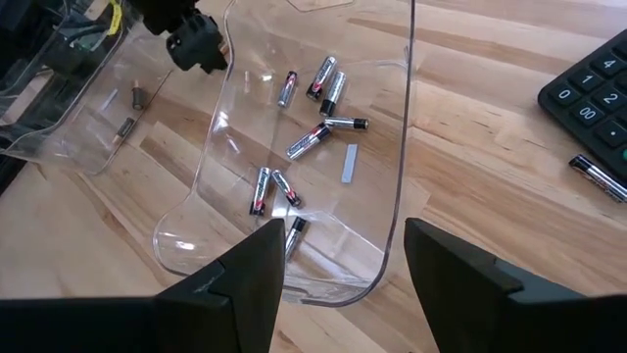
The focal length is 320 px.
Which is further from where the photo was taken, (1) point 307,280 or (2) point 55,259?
(2) point 55,259

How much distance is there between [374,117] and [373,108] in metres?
0.01

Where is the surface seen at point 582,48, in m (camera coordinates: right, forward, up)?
(0.229, 0.272, 0.111)

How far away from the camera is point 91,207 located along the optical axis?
1.423 feet

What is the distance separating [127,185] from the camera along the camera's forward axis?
1.382 feet

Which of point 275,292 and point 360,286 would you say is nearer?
point 275,292

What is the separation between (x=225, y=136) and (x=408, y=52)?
228 millimetres

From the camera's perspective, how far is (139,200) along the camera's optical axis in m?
0.40

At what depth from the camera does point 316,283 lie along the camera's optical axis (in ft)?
0.93

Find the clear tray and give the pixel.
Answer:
[398,156]

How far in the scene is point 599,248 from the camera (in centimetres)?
22.4

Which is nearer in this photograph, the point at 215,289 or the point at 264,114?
the point at 215,289

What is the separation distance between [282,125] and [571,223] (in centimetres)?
27.6

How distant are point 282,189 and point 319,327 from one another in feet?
0.43

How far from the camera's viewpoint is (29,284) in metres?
0.43

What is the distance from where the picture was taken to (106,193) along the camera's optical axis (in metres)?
0.43

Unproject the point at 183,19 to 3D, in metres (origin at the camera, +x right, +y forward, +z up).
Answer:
(-0.145, 0.345, 0.173)

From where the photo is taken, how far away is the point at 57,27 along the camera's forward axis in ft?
1.70
